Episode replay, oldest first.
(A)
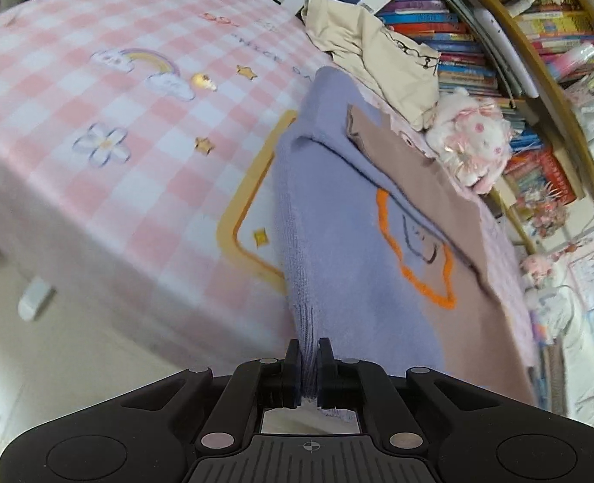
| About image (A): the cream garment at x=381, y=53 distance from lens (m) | 0.519 |
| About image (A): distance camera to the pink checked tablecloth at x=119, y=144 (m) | 0.180 |
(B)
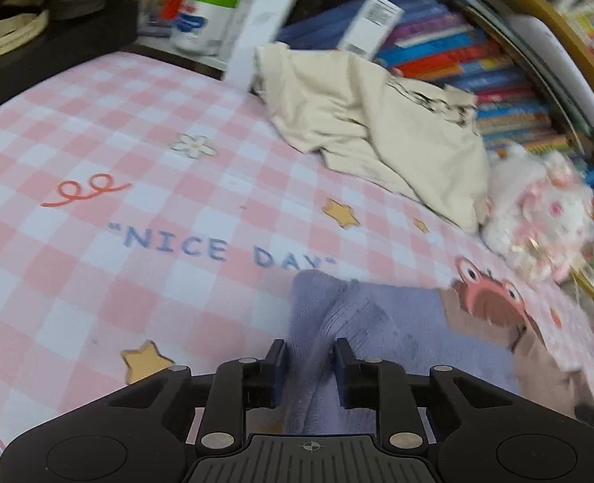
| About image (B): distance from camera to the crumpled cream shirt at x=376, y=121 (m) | 0.334 |
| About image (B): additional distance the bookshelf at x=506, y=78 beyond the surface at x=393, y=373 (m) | 0.267 |
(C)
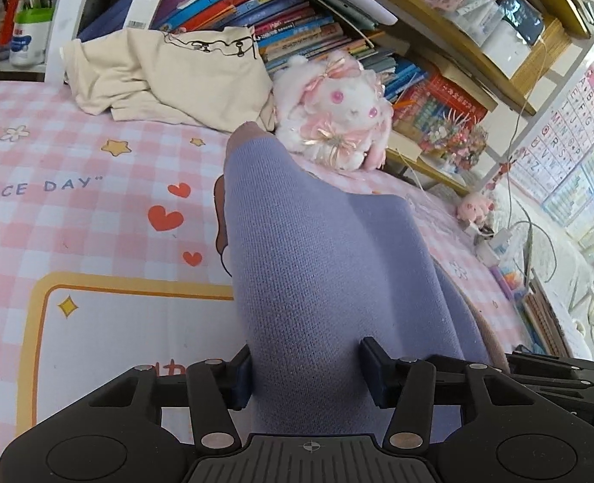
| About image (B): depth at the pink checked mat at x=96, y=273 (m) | 0.147 |
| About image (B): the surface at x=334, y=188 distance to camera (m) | 0.298 |
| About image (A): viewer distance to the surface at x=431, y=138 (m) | 0.572 |
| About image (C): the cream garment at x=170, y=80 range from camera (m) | 0.381 |
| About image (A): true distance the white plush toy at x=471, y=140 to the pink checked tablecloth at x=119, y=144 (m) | 0.591 |
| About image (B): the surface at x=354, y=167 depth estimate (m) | 0.326 |
